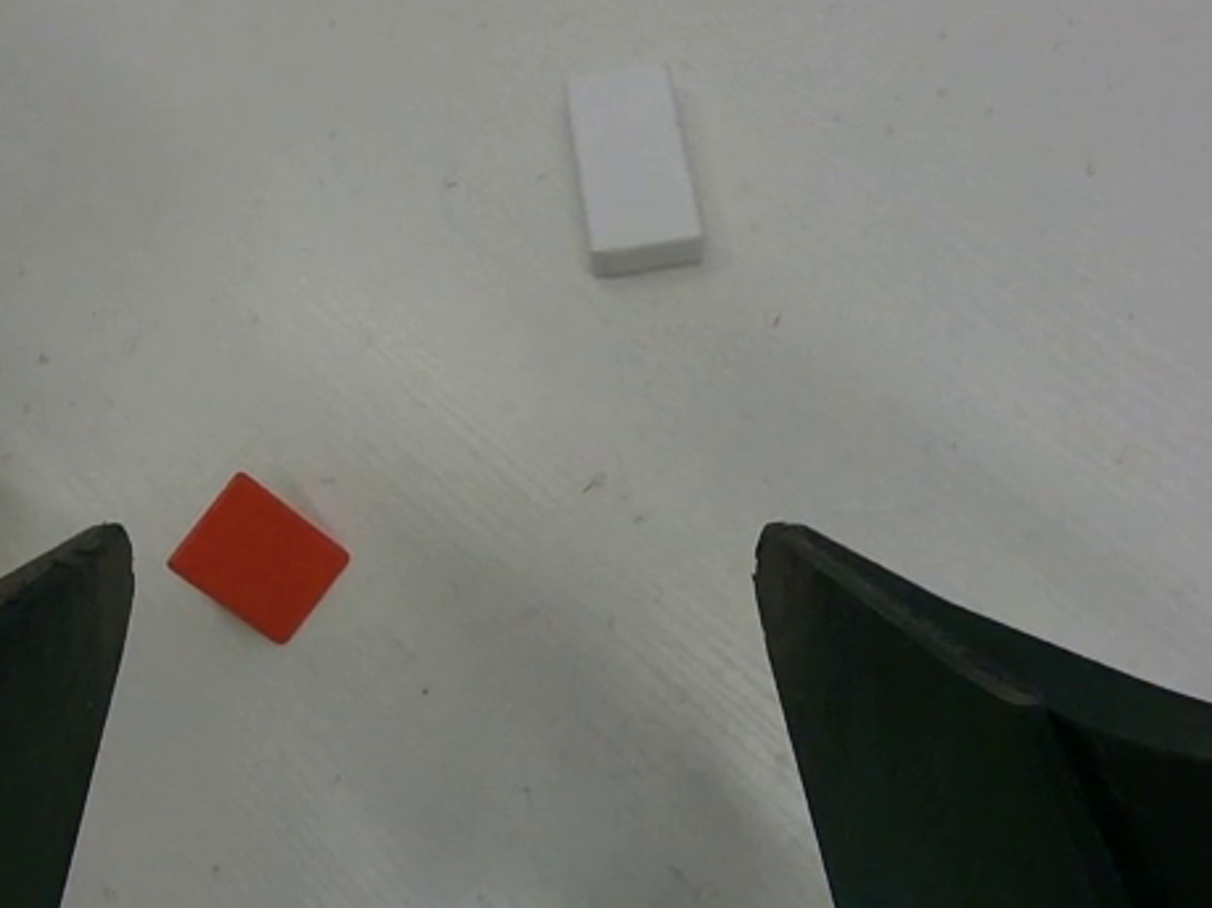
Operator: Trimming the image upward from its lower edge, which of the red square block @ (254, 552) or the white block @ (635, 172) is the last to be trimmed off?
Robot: the white block
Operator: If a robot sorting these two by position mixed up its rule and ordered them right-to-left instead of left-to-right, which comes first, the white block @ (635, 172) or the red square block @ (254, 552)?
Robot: the white block
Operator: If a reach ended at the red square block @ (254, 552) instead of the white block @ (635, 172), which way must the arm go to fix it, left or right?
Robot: right
